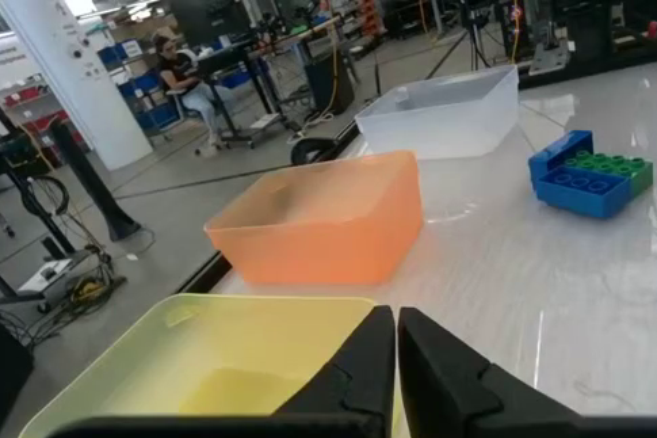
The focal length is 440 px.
How much left-right adjustment before the fingers are lined up with the yellow tray at (259, 366)? Use mm.
left by 82

Robot, how far up or down in your own frame do you need to shift to line up with the yellow tray at (259, 366)? Use mm.
down by 136

The yellow tray at (259, 366): how far in front of the fingers, along the direction the hand points? Use mm. Just the number.
176

